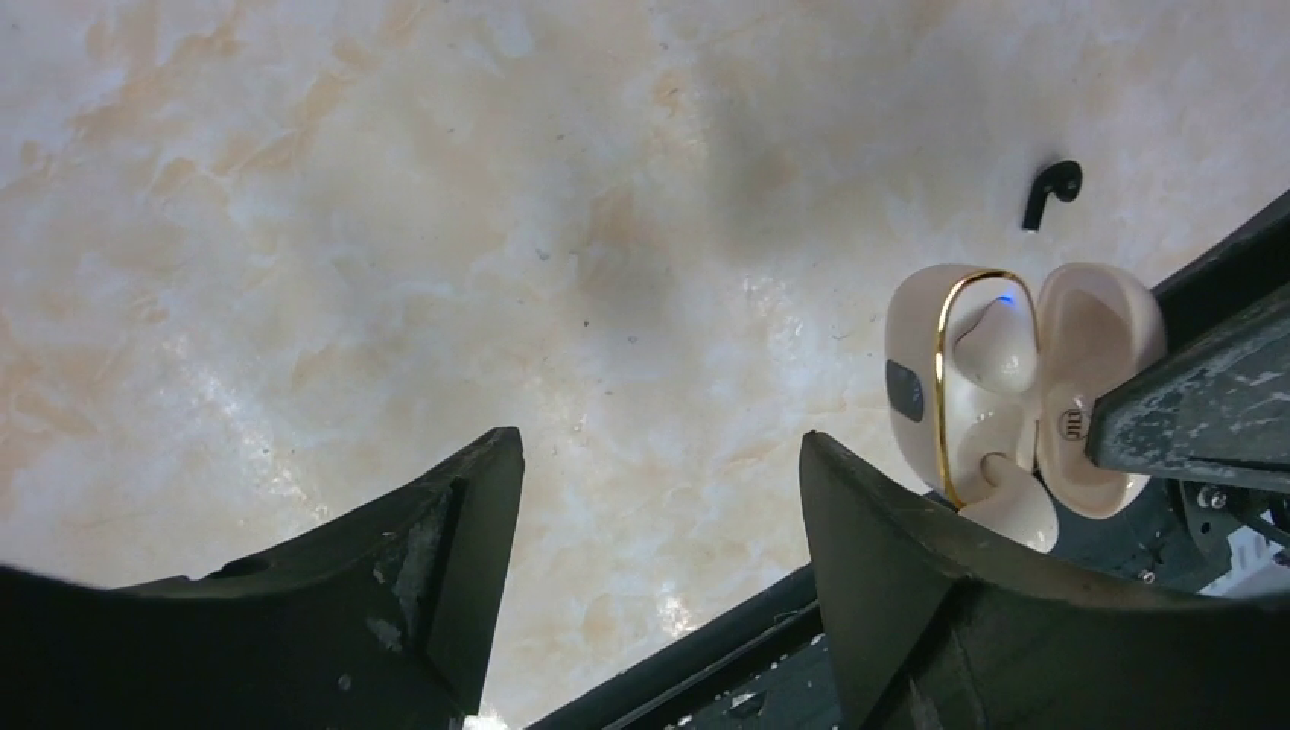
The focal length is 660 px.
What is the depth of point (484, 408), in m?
0.243
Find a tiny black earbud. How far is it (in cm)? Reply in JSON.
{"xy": [1059, 181], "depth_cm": 27.5}
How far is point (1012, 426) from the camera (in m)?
0.137
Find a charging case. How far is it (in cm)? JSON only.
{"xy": [997, 384], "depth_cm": 13.0}
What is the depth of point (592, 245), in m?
0.238
